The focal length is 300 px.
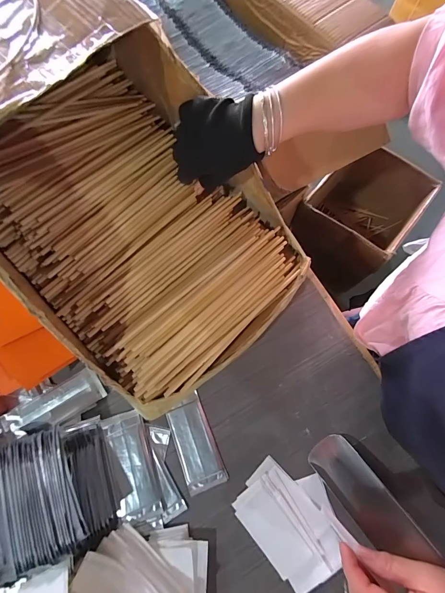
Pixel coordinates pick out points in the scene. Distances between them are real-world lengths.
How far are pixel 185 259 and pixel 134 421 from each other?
0.221 meters

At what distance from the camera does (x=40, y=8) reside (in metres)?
0.314

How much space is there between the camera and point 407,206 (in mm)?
1096

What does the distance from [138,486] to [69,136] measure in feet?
1.504

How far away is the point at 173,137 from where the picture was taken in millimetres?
448

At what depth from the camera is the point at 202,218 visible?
0.427 meters

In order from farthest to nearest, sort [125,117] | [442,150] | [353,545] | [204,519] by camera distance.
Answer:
[125,117] → [204,519] → [353,545] → [442,150]

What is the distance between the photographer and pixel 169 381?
1.181ft

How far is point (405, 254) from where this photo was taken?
3.872ft

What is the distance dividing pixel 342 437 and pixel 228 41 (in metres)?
0.835

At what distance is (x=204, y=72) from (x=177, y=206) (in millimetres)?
434

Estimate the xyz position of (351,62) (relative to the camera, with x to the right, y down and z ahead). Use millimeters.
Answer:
(126, -229, 295)

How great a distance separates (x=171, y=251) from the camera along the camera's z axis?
410 mm

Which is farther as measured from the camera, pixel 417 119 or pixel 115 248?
pixel 115 248

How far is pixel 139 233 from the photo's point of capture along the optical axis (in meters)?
0.407

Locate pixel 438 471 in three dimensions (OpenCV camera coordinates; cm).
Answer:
(21.8, 17.7, 30.4)

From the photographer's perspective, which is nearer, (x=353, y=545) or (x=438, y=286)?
(x=438, y=286)

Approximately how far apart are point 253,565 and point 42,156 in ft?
1.853

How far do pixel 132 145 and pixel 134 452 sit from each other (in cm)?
41.3

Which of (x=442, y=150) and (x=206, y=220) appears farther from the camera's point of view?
(x=206, y=220)

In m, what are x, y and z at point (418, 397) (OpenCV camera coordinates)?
(0.179, 0.092, 0.273)

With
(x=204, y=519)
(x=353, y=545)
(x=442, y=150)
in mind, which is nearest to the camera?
(x=442, y=150)

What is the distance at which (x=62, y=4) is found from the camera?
12.25 inches
